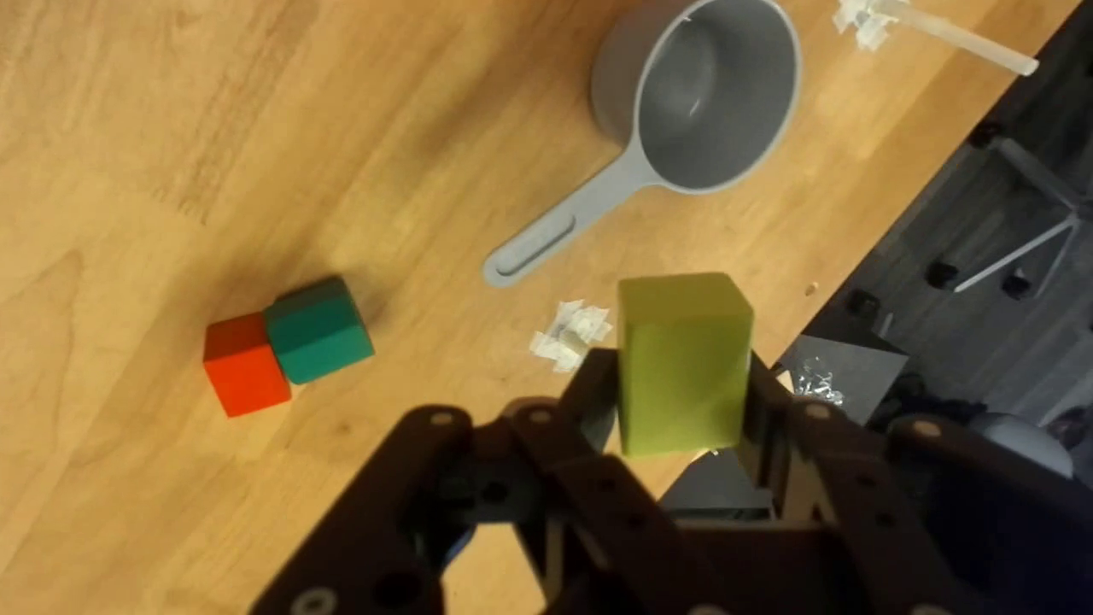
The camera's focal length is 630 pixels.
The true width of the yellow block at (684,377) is 1.2 inches.
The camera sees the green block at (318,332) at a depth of 10.9 inches.
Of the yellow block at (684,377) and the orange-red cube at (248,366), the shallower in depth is the yellow block.
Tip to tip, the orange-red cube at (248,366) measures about 1.7 inches.
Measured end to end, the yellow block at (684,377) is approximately 1.7 inches.
